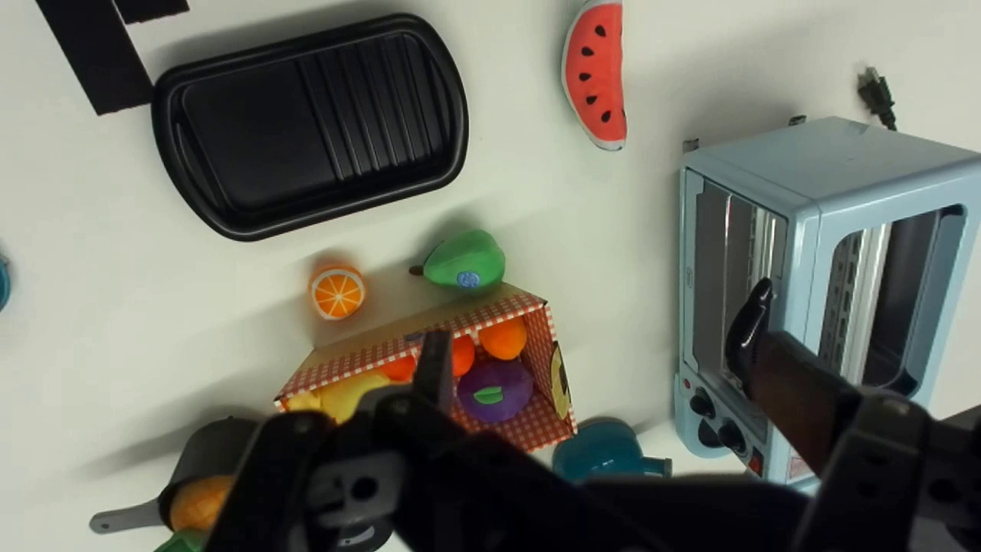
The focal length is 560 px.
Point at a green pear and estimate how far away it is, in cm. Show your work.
Position in the image: (464, 261)
Endpoints: (423, 276), (502, 250)
Span in the image = √((502 - 423)² + (276 - 250)²) = 83 px
Actual span ≈ 8.3 cm
Distance from the camera = focal length × actual span / span in the image = 560 × 8.3 / 83 = 56.0 cm
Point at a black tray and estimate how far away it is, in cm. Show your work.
Position in the image: (238, 141)
Endpoints: (163, 166), (464, 94)
Span in the image = √((464 - 163)² + (166 - 94)²) = 309 px
Actual span ≈ 25.5 cm
Distance from the camera = focal length × actual span / span in the image = 560 × 25.5 / 309 = 46.2 cm
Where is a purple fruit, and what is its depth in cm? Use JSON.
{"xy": [496, 391], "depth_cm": 60.5}
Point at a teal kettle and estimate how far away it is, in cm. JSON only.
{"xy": [602, 451], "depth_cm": 73.6}
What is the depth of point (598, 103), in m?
0.51
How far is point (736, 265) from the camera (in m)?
0.55
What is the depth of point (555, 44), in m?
0.53
